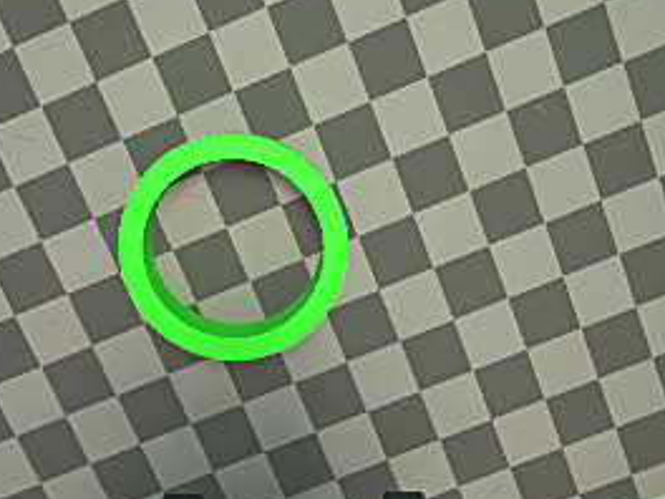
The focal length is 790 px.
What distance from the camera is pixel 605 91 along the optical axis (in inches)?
13.79

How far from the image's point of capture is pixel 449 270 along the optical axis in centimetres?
35.9

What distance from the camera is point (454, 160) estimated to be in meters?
0.35

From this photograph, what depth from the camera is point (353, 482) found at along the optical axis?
0.37 metres

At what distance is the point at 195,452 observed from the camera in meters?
0.37

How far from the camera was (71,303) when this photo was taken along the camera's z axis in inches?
13.82

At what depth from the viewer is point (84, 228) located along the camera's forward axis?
346 millimetres

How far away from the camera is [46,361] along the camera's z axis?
355 mm

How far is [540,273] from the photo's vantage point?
0.36 meters
